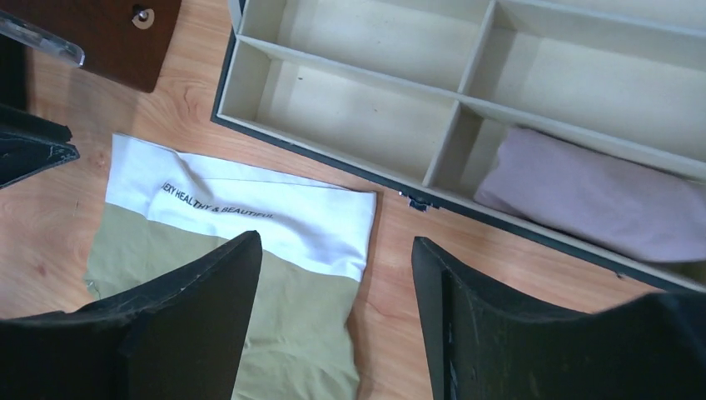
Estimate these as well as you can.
In this image, the depth of the wooden metronome is roughly 29 cm.
Lining my fingers up with the wooden metronome takes a sideways move of 19 cm left.
